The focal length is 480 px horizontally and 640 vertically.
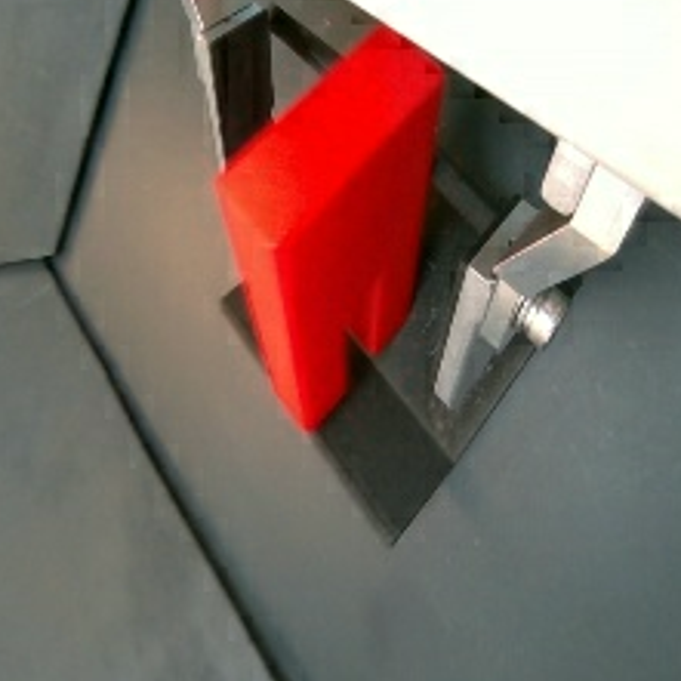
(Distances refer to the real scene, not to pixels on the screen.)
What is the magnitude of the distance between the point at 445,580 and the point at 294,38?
7.41 inches

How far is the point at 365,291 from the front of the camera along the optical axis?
169 millimetres

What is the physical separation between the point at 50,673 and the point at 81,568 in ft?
0.15

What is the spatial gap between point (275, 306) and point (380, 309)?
6.4 centimetres

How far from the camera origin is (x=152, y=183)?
1.017ft

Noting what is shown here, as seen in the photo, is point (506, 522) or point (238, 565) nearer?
point (506, 522)

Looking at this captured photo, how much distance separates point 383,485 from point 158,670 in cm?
16.9

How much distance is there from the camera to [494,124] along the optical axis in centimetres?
20.5

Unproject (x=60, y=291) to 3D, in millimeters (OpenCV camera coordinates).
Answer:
(-220, -29, 366)

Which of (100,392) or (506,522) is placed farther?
(100,392)

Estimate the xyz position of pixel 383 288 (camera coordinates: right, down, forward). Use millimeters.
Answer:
(16, -15, 180)

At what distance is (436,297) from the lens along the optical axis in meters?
0.21

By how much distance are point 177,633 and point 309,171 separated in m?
0.24

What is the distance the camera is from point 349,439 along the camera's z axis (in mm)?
216

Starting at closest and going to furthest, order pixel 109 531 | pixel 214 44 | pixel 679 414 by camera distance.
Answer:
pixel 214 44
pixel 679 414
pixel 109 531

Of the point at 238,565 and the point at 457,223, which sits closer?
the point at 457,223

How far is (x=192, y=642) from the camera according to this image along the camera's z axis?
0.28 m

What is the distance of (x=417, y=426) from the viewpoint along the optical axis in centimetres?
22.2

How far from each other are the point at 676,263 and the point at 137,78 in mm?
308

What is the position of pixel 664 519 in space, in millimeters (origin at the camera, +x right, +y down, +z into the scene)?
(122, 51, 185)

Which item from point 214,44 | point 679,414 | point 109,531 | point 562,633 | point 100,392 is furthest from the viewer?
point 100,392

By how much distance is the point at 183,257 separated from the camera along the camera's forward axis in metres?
0.30

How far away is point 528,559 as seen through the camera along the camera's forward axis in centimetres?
21.0
